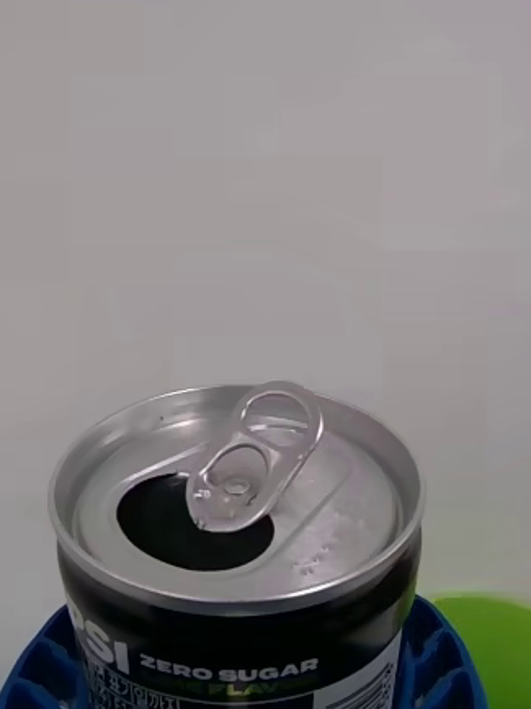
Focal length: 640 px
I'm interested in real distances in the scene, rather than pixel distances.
| est. distance the point at (343,22) to the point at (154,175) | 110 mm |
| est. distance the point at (489,69) to the point at (309,378) | 176 mm |
| est. distance the point at (523,601) to the point at (481,647) | 41 mm |
| estimated depth of the point at (489,69) | 326 mm |
